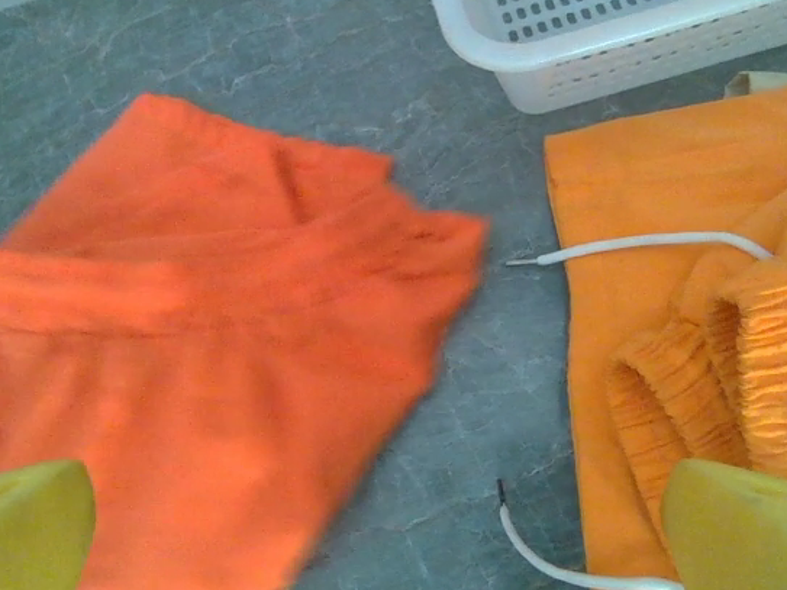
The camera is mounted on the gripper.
**sideways offset the basket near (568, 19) vs gripper**
right 0.125 m

**Do I correct left or right to get aligned with the orange shorts near (212, 319)?**
left

**fingertips to the white drawstring near (687, 237) under 0.6 m? Write 1 for yes and 0 for no.**
1

**What's the approach distance from the fingertips to the orange shorts near (212, 319)?**
0.211 m

